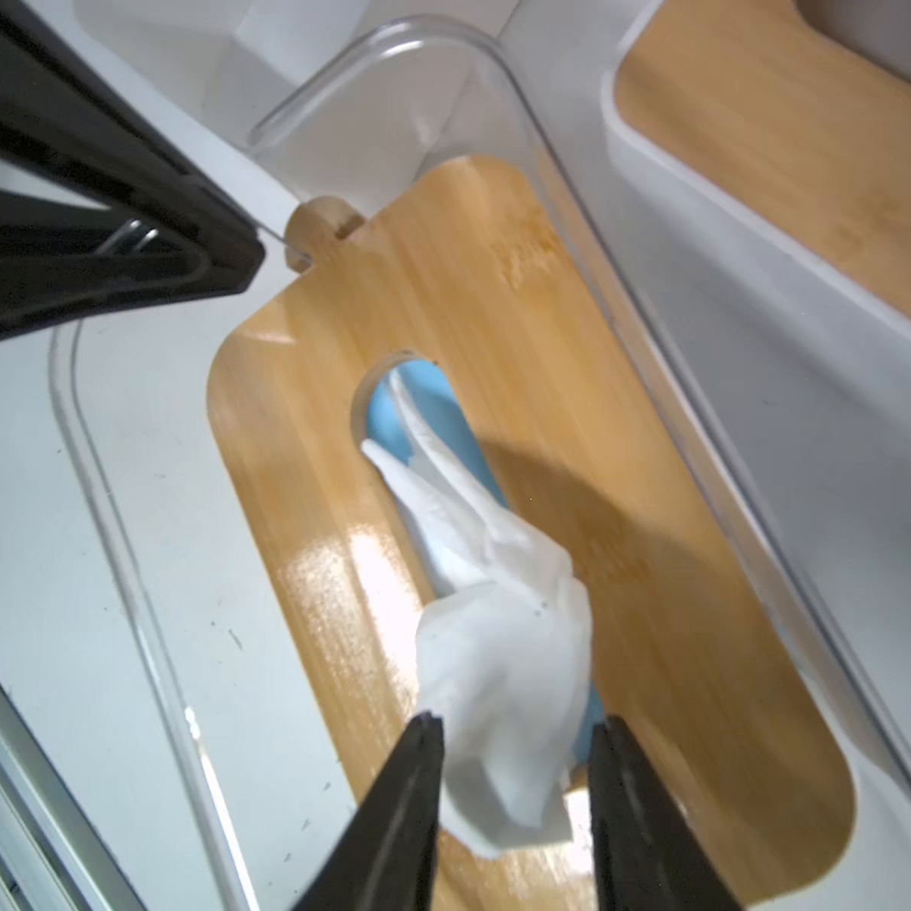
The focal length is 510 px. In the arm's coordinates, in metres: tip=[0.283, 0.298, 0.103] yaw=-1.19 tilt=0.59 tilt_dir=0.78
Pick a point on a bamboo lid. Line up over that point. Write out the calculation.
Bamboo lid: pixel (679, 632)
Spot straight below the gripper: (507, 744)
Offset right in the picture: about 0.032 m
Offset up in the picture: about 0.016 m
Picture right, in the arm's axes = (cos(yaw), sin(yaw)) = (cos(-1.19), sin(-1.19)) = (0.372, -0.928)
Picture up, in the arm's axes = (-sin(yaw), cos(yaw)) = (0.928, 0.372)
Move = offset right * picture right + offset up * picture up = 0.032 * (0.372, -0.928) + 0.016 * (0.928, 0.372) = (0.027, -0.024) m
Goal = tip + move = (0.283, 0.298) + (0.027, -0.024) = (0.310, 0.274) m
Distance to move = sqrt(0.027^2 + (-0.024)^2) = 0.036 m
Lined up before moving (within 0.02 m)? 0.036 >= 0.02, so no
